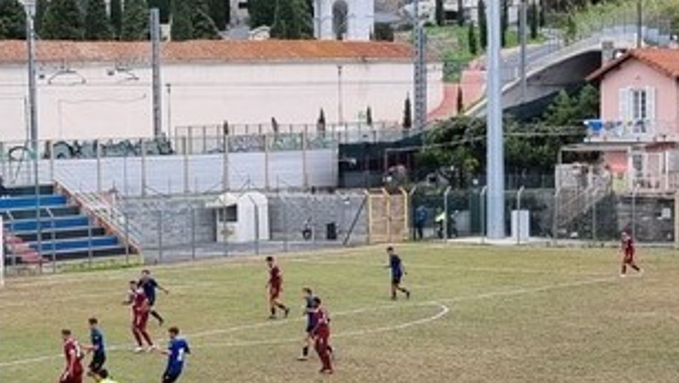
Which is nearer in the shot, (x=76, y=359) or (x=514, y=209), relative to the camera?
(x=76, y=359)

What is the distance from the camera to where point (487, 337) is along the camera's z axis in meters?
35.0

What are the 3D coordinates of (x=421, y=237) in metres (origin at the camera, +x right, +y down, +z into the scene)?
(3.02, 1.73, 64.57)

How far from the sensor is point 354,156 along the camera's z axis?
75.7 m

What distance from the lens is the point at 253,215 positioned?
66.2 m

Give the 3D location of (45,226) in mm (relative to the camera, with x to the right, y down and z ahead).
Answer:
(-9951, 1182, 57820)

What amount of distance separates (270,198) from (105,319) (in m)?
28.0

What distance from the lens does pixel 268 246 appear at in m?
62.9

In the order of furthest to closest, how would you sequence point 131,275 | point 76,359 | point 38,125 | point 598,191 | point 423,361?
point 38,125, point 598,191, point 131,275, point 423,361, point 76,359

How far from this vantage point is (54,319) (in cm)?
3974

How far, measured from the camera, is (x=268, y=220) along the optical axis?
66.9 m

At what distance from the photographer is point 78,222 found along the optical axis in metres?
59.0

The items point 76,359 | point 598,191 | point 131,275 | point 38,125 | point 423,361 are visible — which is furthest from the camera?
point 38,125

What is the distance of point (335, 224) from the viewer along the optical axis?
6542cm

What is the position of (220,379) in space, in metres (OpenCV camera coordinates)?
(-2.08, 3.29, 30.04)

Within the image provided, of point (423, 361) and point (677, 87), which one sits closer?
point (423, 361)

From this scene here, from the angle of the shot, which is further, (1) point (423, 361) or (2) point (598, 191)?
(2) point (598, 191)

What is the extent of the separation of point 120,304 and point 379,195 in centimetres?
2318

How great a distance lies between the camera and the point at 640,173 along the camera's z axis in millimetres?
64013

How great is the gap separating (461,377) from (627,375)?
108 inches

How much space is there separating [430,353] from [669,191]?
29775mm

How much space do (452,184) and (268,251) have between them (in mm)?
13536

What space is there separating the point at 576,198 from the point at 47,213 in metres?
18.7
